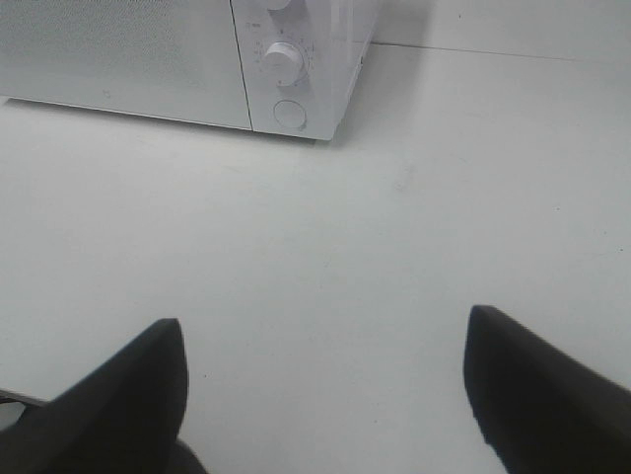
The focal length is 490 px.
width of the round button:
0.03 meters
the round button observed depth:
0.52 meters
